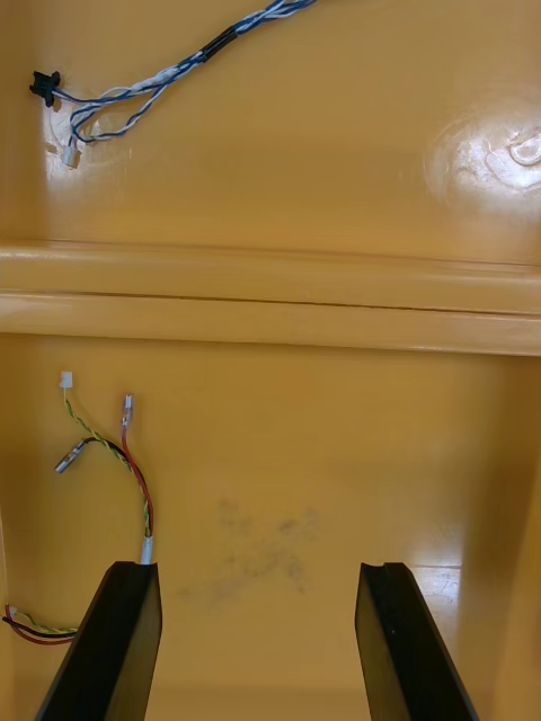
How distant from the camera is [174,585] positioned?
259 mm

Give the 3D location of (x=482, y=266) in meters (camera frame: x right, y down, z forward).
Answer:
(0.106, -0.045, 0.212)

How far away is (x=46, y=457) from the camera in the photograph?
0.788 ft

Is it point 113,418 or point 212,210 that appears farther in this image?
point 113,418

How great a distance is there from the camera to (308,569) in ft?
0.848

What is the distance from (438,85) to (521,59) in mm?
39

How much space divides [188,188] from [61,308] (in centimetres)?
9.0

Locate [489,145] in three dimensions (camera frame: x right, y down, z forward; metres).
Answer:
(0.109, -0.102, 0.210)

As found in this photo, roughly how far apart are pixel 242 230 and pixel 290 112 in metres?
0.058

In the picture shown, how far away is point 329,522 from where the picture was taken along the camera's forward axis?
25.2 cm

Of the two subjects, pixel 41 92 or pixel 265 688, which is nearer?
pixel 41 92

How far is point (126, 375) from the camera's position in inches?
9.12

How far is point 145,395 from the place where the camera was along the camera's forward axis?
9.22 inches

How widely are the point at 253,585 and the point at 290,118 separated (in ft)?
0.824

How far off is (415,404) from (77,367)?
179 millimetres

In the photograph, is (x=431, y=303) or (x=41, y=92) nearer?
(x=431, y=303)

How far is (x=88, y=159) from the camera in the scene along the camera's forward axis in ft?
0.684

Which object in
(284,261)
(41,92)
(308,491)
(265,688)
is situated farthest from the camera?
(265,688)

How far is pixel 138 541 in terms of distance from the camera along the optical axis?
0.826 ft

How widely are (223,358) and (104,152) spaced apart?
0.114 metres

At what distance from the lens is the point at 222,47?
0.647 feet

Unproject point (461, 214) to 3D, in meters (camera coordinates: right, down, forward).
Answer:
(0.098, -0.071, 0.217)

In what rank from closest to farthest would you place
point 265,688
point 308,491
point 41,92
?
point 41,92 → point 308,491 → point 265,688
